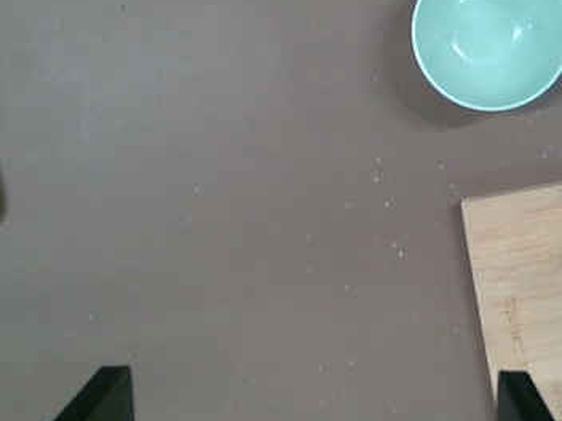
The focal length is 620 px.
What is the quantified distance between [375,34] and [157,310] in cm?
31.7

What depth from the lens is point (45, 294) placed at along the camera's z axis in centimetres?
61.0

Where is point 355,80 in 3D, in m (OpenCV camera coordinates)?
(0.063, -0.111, 0.517)

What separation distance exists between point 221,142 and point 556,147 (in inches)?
11.35

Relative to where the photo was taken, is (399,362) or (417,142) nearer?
(417,142)

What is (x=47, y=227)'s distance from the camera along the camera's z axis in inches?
23.54

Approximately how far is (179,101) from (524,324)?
1.165 feet

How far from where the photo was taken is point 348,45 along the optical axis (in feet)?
1.683

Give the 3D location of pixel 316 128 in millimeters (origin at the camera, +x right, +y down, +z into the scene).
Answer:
(32, -71, 532)

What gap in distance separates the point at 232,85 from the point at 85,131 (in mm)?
141

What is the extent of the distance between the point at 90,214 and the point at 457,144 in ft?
1.098

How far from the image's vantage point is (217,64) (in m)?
0.539

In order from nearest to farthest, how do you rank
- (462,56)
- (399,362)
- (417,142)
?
(462,56) < (417,142) < (399,362)

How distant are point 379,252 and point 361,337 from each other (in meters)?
0.079

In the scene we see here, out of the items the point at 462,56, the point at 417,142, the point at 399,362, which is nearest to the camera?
the point at 462,56

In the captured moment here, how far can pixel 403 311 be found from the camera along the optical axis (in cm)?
54.5

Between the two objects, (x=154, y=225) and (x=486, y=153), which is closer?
(x=486, y=153)

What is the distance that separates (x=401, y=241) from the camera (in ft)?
1.753

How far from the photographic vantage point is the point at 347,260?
547 mm

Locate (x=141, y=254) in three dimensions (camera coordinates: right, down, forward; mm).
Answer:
(-124, 39, 585)

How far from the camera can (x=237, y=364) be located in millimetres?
586

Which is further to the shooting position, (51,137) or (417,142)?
(51,137)

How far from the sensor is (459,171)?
513 mm
